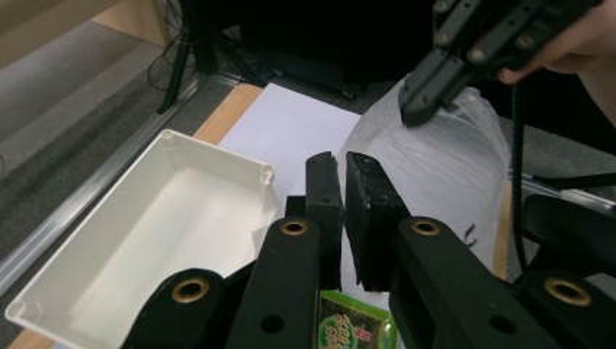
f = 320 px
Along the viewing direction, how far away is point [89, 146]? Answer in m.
1.44 m or so.

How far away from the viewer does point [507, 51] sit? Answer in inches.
Roughly 7 in.

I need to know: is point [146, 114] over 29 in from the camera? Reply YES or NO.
YES

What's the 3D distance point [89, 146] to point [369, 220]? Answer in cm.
Roughly 171 cm in a straight line.

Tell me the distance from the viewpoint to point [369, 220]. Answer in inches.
The depth is 3 in.

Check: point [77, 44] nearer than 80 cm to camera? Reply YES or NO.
NO

